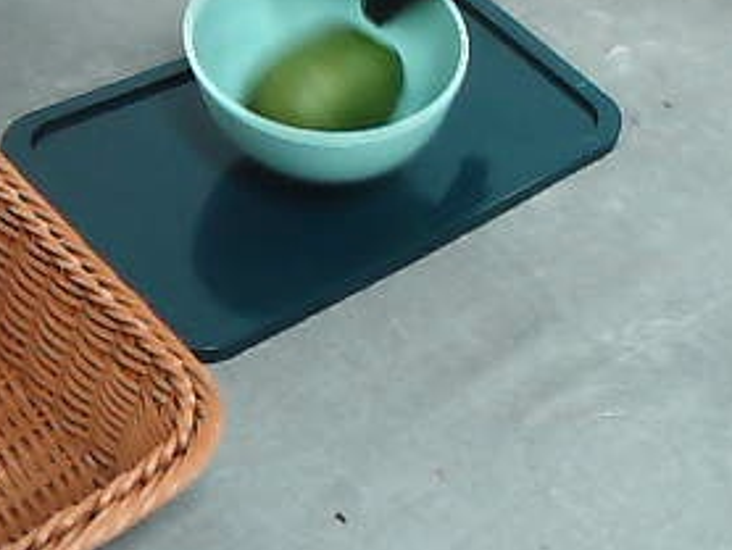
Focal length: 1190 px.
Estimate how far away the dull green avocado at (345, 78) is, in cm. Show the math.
True size ≈ 6.4 cm
Opposite edges: (259, 78), (401, 78)
Size in pixels = 401 − 259 = 142 px
Depth = focal length × true size / size in pixels = 1190 × 6.4 / 142 = 53.6 cm
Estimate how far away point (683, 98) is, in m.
0.63
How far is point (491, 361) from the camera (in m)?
0.50
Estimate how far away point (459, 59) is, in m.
0.53
